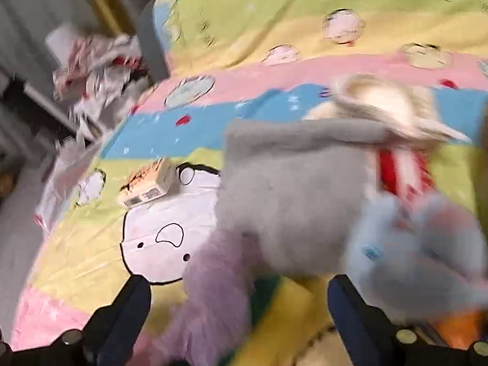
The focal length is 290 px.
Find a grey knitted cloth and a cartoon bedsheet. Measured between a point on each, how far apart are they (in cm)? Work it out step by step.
Grey knitted cloth: at (294, 182), depth: about 21.6 cm
Cartoon bedsheet: at (258, 33), depth: about 47.9 cm
Gap across the image: about 31.4 cm
Depth gap = 47.9 - 21.6 = 26.3 cm
Total distance = sqrt(gap across the image^2 + depth gap^2) = sqrt(31.4^2 + 26.3^2) = 41.0 cm
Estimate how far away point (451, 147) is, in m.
0.252
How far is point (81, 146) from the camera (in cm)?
63.6
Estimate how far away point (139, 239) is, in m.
0.313
